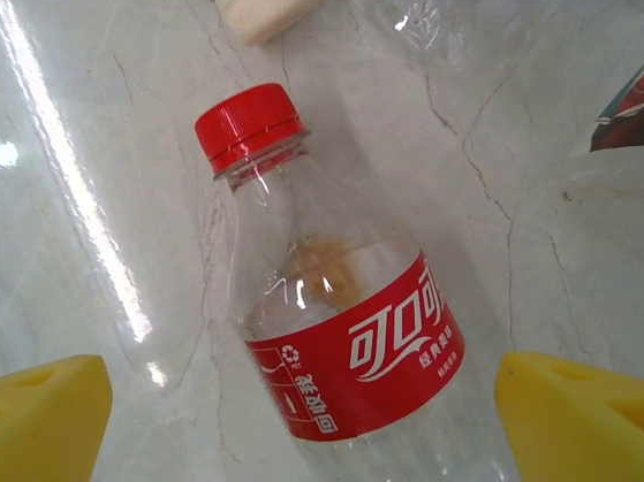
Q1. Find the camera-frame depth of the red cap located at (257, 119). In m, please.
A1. 0.124 meters

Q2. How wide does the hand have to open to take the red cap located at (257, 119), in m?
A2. 0.016 meters

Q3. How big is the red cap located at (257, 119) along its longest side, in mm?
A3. 28 millimeters

